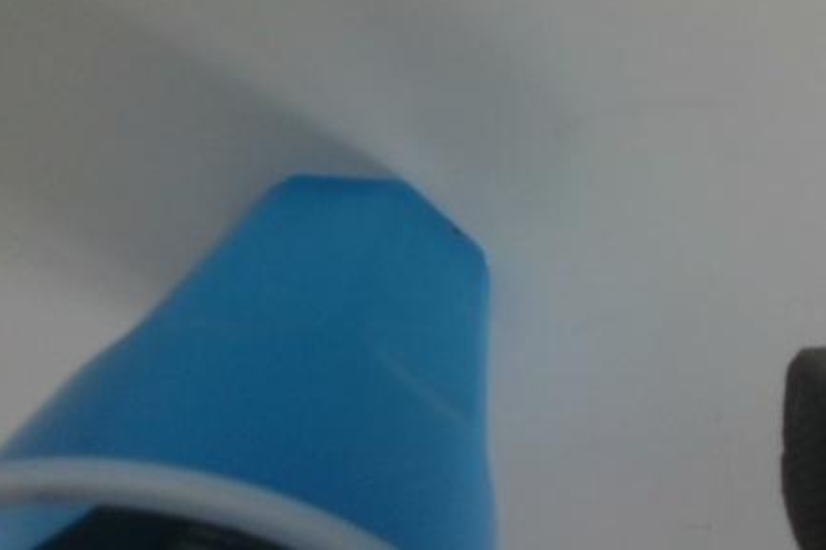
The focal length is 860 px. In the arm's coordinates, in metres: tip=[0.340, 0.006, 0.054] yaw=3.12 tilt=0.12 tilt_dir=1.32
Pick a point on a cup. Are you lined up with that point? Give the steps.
Cup: pixel (297, 379)
Where the gripper would land: (552, 299)
Error right in the image: about -0.032 m
Error up in the image: about 0.014 m (measured in the arm's xy plane; from this camera angle, the point appears below the landing spot)
Image right, in the arm's axes = (cos(yaw), sin(yaw)) = (cos(3.12), sin(3.12)) = (-1.000, 0.022)
Image up, in the arm's axes = (-sin(yaw), cos(yaw)) = (-0.022, -1.000)
Move = error right * image right + error up * image up = -0.032 * (-1.000, 0.022) + 0.014 * (-0.022, -1.000) = (0.032, -0.015) m
New position = tip + move = (0.340, 0.006) + (0.032, -0.015) = (0.372, -0.009) m
Distance to move = sqrt(0.032^2 + (-0.015)^2) = 0.035 m
Lined up (within 0.02 m)? 0.035 >= 0.02, so no
